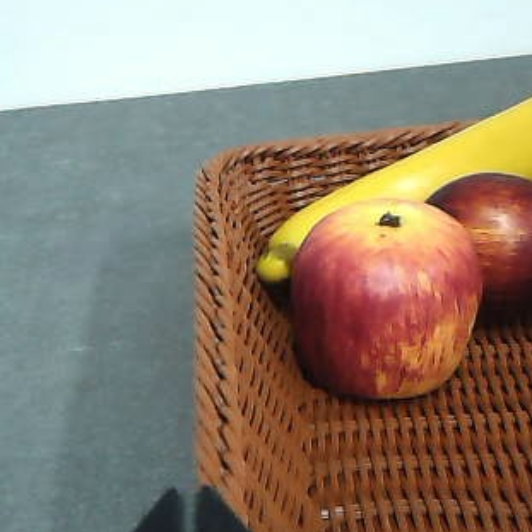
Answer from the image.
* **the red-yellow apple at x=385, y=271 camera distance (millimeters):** 265
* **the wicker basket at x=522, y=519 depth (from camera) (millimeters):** 249
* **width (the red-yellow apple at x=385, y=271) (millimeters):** 66
